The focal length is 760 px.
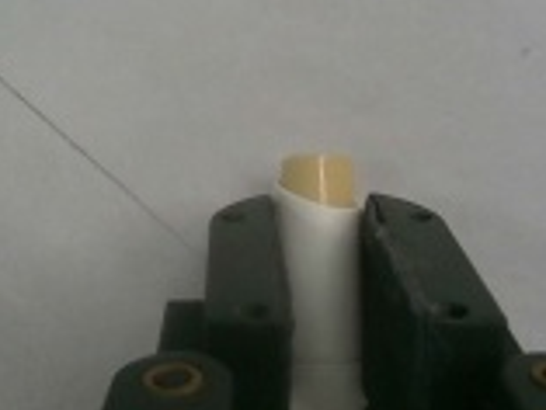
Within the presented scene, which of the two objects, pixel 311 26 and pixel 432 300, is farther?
pixel 311 26

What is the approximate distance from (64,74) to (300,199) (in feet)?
0.164

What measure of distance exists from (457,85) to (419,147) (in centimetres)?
1.3

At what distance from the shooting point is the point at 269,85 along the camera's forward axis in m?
0.122

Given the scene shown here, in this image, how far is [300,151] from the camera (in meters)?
0.120

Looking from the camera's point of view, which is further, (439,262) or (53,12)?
(53,12)

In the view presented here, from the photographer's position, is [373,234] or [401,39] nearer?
[373,234]

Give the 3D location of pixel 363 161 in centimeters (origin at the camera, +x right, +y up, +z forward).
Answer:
(1.4, 0.7, 12.1)

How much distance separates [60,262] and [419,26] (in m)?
0.069

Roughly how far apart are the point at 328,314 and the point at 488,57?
5.9cm

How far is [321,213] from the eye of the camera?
9.1 centimetres

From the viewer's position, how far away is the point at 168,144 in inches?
4.69

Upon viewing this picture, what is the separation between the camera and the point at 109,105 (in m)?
0.120

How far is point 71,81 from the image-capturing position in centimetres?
12.0

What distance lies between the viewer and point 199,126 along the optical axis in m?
0.120

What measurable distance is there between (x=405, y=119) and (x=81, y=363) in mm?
63

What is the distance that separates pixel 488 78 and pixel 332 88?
0.026 meters

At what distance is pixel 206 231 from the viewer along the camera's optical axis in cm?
11.7

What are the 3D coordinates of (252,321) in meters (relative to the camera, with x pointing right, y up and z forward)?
(-0.002, -0.011, 0.074)

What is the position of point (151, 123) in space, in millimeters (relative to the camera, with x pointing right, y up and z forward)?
(-19, 13, 120)

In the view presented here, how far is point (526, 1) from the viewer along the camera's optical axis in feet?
0.418
